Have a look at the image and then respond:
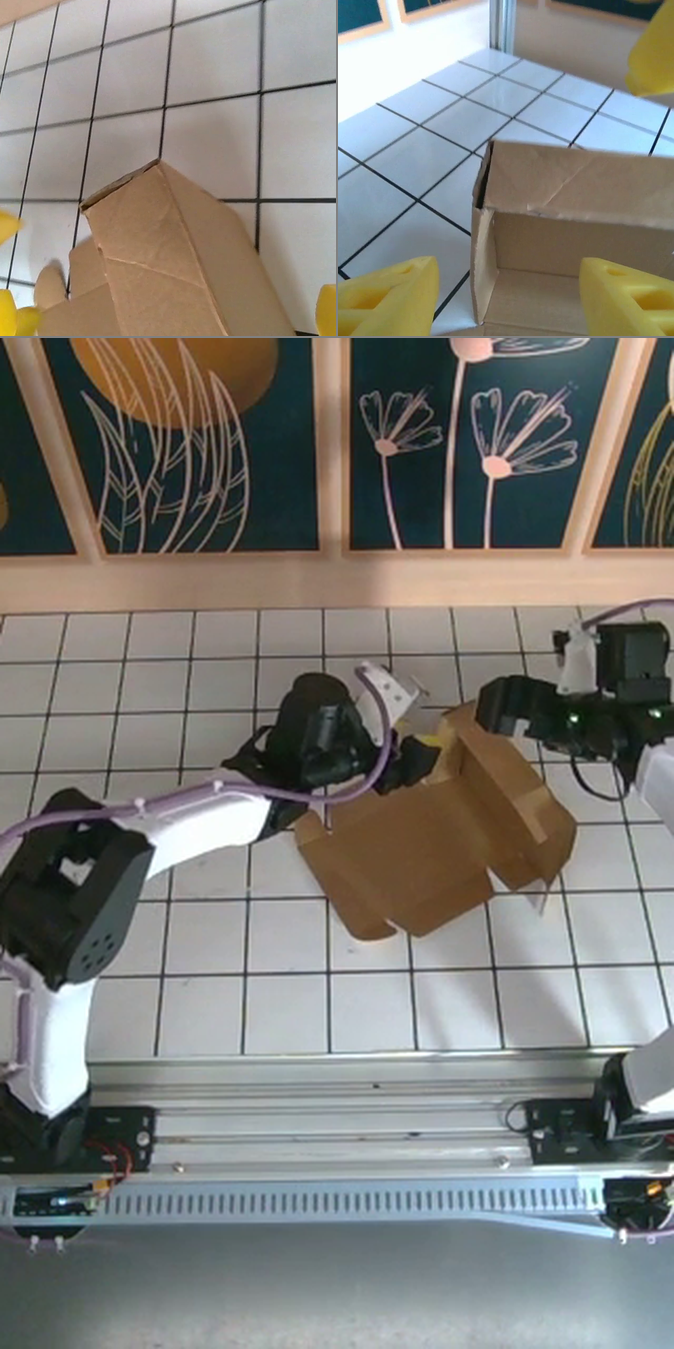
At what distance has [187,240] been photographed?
138 mm

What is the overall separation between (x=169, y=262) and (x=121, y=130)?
25.2 cm

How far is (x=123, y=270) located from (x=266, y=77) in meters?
0.234

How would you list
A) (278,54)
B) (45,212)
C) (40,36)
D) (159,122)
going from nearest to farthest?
(278,54) → (159,122) → (45,212) → (40,36)

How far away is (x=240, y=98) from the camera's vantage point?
1.031ft

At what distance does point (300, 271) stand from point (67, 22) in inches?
17.19

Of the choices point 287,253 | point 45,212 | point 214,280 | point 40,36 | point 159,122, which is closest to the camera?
point 214,280

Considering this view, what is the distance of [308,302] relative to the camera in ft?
0.792

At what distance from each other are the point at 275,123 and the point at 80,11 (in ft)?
1.089

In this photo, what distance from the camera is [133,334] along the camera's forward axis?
0.450ft

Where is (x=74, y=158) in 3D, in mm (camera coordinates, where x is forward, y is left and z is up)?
(394, 113, 11)

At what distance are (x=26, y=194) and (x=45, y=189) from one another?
0.114ft

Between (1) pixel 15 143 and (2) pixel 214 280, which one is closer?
(2) pixel 214 280

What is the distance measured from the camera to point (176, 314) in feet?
0.429

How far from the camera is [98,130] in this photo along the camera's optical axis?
15.27 inches

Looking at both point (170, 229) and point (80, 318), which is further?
point (80, 318)

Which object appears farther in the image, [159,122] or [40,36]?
[40,36]

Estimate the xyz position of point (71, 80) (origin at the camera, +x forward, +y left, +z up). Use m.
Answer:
(0.434, 0.127, 0.114)

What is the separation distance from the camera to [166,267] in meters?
0.139

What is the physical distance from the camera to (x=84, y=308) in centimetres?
32.8

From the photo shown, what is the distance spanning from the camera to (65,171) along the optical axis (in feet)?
1.297

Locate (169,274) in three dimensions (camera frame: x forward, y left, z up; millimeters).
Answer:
(137, -1, -45)

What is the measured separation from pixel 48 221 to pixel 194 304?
301 millimetres
